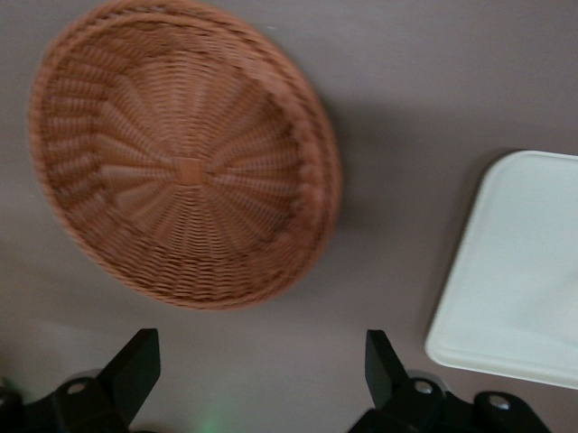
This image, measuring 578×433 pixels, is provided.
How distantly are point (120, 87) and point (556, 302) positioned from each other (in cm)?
49.7

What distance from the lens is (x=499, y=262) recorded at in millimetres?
362

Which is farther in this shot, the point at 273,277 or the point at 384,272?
the point at 384,272

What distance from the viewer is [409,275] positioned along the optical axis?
387mm

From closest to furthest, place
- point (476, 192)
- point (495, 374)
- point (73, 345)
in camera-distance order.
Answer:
point (476, 192) → point (495, 374) → point (73, 345)

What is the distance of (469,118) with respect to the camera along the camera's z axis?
310mm

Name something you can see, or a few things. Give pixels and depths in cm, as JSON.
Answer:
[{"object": "basket", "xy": [186, 162], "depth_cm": 35.4}, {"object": "tray", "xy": [524, 271], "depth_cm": 36.2}]

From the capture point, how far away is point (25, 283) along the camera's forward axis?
485 mm

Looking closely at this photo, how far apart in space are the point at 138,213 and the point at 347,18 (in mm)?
290

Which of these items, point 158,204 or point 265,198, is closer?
point 265,198

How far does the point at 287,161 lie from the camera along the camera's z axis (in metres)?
0.340

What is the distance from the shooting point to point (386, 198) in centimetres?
35.3

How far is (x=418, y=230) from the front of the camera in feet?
1.188

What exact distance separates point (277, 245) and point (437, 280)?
0.589ft

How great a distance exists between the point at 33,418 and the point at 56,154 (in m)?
0.312

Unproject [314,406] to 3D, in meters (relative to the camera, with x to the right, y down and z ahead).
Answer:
(0.033, 0.267, 0.502)

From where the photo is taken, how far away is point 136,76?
327 millimetres

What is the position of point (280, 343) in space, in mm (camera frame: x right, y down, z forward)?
(-15, 161, 460)
